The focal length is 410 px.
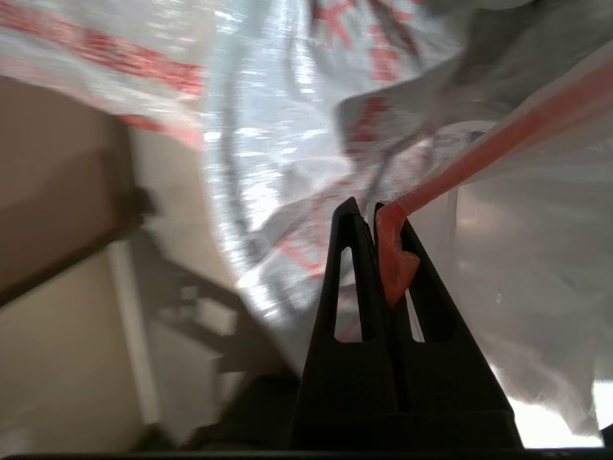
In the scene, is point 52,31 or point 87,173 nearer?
point 52,31

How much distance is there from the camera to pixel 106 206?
2.112 ft

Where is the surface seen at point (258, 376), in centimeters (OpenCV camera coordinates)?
(-8.0, 24.6, 69.7)

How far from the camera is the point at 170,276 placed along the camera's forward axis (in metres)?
0.764

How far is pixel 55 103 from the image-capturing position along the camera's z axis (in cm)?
51.6

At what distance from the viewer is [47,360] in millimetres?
802

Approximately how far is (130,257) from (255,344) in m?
0.296

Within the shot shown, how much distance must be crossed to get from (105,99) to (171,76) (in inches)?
2.62

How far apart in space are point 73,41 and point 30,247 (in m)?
0.306

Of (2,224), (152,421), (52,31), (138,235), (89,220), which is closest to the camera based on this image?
(52,31)

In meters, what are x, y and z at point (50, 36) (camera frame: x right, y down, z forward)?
(-0.218, -0.165, 0.366)

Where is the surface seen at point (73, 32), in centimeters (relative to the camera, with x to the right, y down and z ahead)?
(-19.9, -16.9, 36.7)

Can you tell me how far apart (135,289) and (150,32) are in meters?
0.592

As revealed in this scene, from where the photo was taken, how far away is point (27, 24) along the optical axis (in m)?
0.359

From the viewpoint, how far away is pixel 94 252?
64.5 centimetres

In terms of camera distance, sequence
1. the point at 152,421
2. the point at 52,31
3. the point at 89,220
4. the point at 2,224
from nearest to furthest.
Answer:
1. the point at 52,31
2. the point at 2,224
3. the point at 89,220
4. the point at 152,421

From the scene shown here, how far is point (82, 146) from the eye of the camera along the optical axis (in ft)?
1.866

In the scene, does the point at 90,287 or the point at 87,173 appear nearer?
the point at 87,173

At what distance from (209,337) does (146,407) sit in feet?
1.504

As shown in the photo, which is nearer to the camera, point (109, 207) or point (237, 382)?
point (109, 207)

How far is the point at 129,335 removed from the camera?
37.35 inches

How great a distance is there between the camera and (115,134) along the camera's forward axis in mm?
608

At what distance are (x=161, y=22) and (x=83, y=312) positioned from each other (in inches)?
25.94
